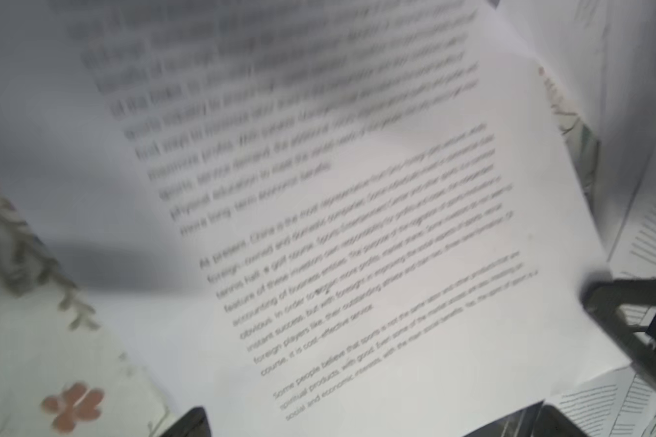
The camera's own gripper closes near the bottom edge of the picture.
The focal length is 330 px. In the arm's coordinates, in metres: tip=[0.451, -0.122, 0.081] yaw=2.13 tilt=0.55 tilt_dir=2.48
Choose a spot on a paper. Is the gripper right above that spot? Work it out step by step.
Paper: pixel (254, 125)
Spot straight below the gripper: (296, 325)
Offset right in the picture ≈ -0.011 m
Offset up in the picture ≈ 0.079 m
Picture right, in the arm's axes = (cos(yaw), sin(yaw)) = (cos(2.13), sin(2.13)) = (-0.531, 0.848)
Picture up, in the arm's axes = (-sin(yaw), cos(yaw)) = (-0.848, -0.531)
Move = offset right × picture right + offset up × picture up = -0.011 × (-0.531, 0.848) + 0.079 × (-0.848, -0.531) = (-0.061, -0.051) m
Target = tip + move = (0.451, -0.122) + (-0.061, -0.051) = (0.390, -0.173) m
Length of the move = √((-0.061)² + (-0.051)²) = 0.080 m
Lined up (within 0.02 m)? 0.080 ≥ 0.02, so no
